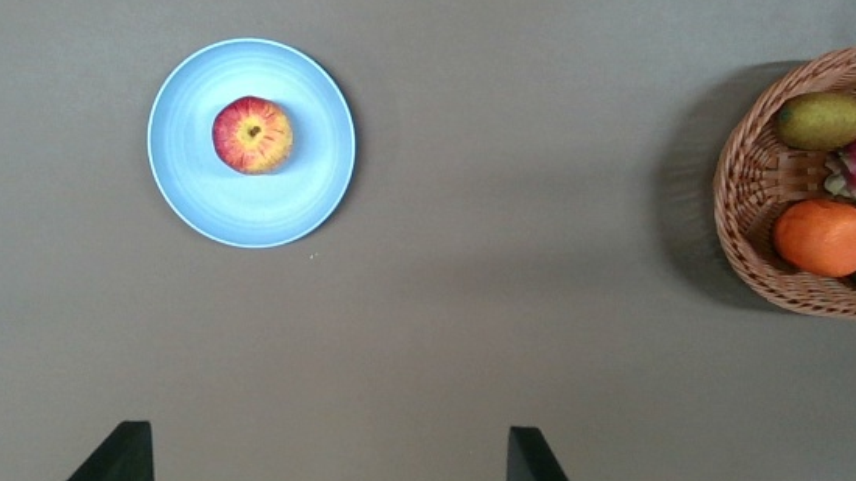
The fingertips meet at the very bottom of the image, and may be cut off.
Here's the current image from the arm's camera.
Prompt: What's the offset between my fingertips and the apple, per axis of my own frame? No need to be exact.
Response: 0.10 m to the left, 0.12 m up and 0.38 m forward.

